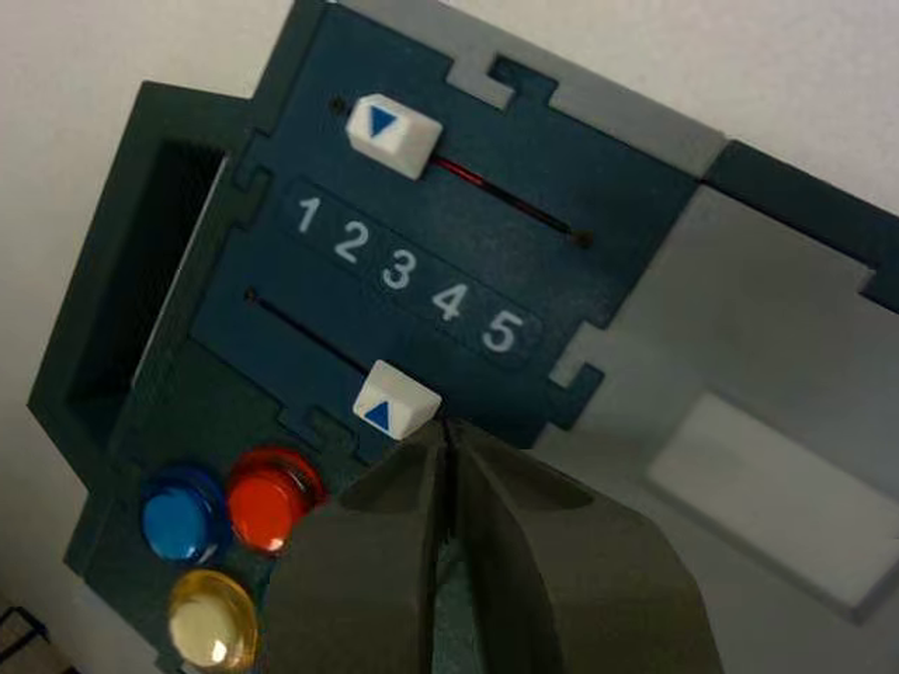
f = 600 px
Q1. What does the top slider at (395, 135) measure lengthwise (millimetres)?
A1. Approx. 20 mm

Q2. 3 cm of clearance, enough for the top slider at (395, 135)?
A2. Yes

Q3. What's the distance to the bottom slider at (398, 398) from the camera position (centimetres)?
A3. Approx. 14.3 cm

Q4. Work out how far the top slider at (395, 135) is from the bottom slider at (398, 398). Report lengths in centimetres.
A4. Approx. 6.0 cm

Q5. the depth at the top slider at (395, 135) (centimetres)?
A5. Approx. 13.0 cm

